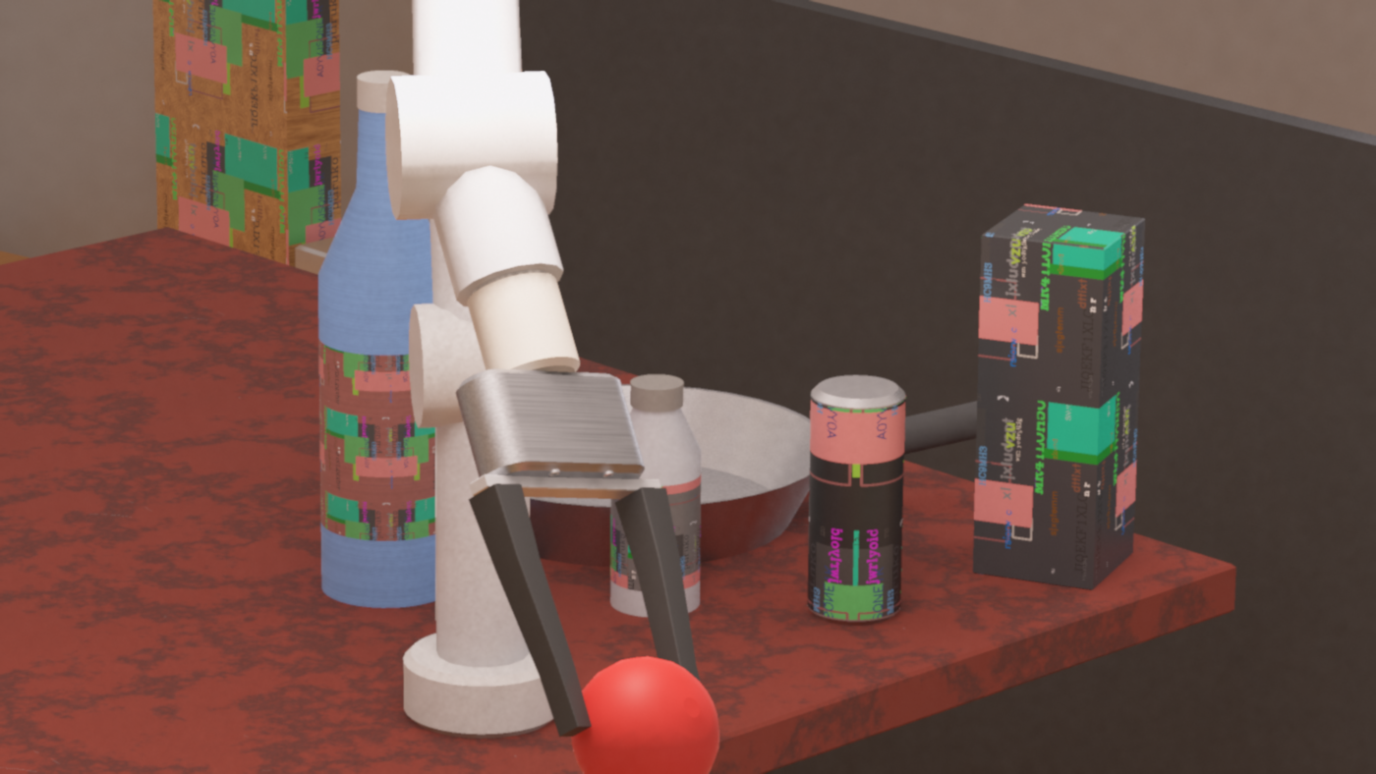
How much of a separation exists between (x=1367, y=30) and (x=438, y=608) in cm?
310.6

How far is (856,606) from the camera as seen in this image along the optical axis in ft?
9.805

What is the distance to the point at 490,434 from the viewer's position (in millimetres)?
2338

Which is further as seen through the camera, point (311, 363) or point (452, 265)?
point (311, 363)

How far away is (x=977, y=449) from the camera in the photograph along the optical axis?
10.042 ft

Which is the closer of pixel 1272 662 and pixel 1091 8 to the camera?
pixel 1272 662

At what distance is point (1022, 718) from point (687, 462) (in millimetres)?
769

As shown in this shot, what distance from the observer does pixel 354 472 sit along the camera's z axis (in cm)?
299.7

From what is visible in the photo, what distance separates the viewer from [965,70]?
3.610 m

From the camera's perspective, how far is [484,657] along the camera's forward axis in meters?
2.823

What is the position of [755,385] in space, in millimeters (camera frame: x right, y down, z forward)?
(49, -1, 3826)

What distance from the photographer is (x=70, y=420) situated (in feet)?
10.983

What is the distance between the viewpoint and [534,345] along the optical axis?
7.766 feet

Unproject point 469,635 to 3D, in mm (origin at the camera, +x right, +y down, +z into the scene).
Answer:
(-116, 132, 2819)

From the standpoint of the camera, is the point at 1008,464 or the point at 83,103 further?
the point at 83,103

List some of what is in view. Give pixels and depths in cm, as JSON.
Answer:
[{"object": "box", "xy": [1058, 395], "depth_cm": 303.2}, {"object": "can", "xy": [856, 500], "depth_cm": 297.0}]

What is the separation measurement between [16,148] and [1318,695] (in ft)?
12.543

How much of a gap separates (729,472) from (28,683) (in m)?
0.532
